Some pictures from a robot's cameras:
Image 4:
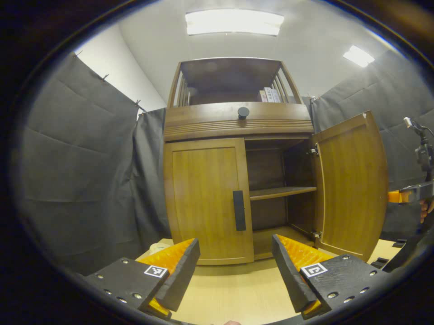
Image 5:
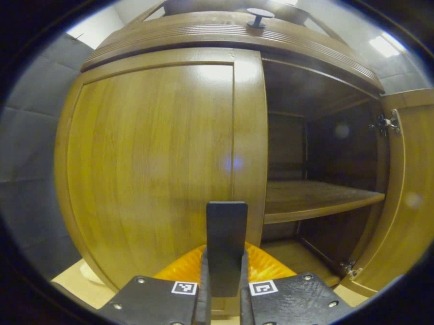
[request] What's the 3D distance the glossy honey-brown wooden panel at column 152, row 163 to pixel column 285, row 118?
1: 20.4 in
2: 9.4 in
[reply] 1
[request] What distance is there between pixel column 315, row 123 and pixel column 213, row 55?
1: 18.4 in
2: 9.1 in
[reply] 1
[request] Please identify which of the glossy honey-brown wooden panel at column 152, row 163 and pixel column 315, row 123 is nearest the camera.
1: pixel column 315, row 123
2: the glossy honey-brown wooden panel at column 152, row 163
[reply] 2
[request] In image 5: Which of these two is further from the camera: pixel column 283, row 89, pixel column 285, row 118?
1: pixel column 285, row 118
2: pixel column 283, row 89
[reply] 1
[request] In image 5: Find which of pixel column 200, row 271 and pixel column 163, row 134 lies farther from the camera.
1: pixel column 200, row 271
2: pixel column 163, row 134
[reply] 2
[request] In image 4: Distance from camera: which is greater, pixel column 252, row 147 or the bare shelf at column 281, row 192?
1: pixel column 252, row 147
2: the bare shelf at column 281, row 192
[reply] 1
